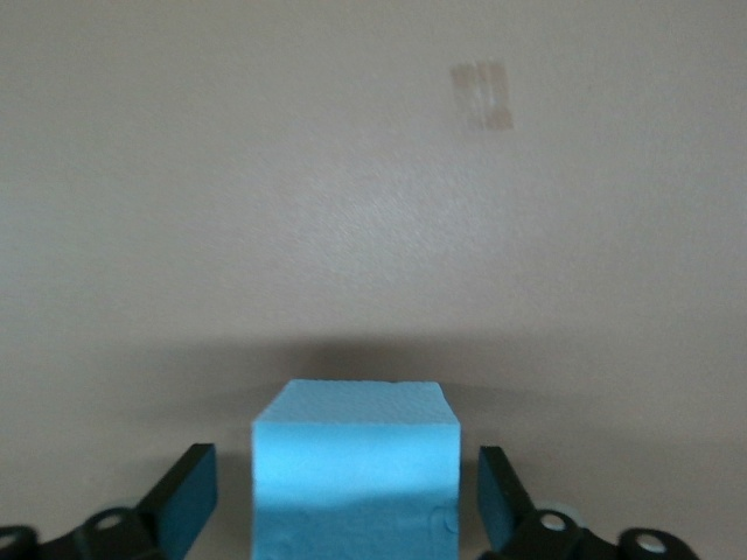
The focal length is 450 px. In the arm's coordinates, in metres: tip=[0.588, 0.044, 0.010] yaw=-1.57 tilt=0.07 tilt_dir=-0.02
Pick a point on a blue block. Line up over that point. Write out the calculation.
Blue block: at (353, 473)
Where the gripper would land: (348, 455)
Offset right in the image ~ 0.004 m
Offset up in the image ~ 0.014 m (measured in the arm's xy plane; from this camera angle, the point appears below the landing spot)
Image right, in the arm's axes = (cos(yaw), sin(yaw)) = (cos(-1.57), sin(-1.57)) = (0.001, -1.000)
Image up, in the arm's axes = (-sin(yaw), cos(yaw)) = (1.000, 0.001)
Move = offset right * image right + offset up * image up = 0.004 * (0.001, -1.000) + 0.014 * (1.000, 0.001) = (0.014, -0.004) m
New position = tip + move = (0.588, 0.044) + (0.014, -0.004) = (0.602, 0.040) m
Length of the move = sqrt(0.014**2 + (-0.004)**2) = 0.015 m
Lined up already (within 0.02 m)? 0.015 < 0.02, so yes
